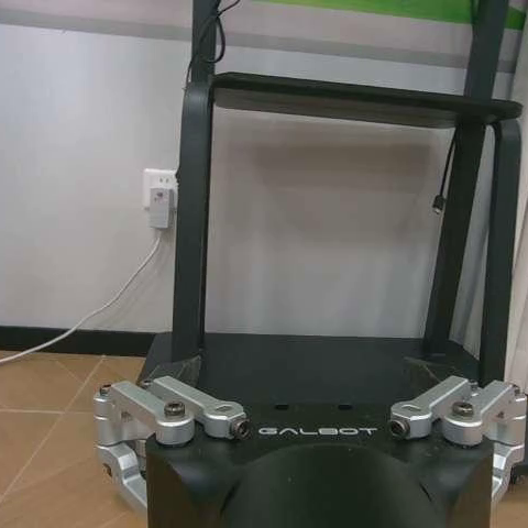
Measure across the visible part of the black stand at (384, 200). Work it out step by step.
True size: about 54.6 cm
Edges: (179, 186), (515, 210)
Size in pixels = sqrt((515 - 179)^2 + (210 - 186)^2) = 337 px
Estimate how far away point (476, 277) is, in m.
0.958
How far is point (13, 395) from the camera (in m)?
0.812
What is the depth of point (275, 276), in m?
0.983
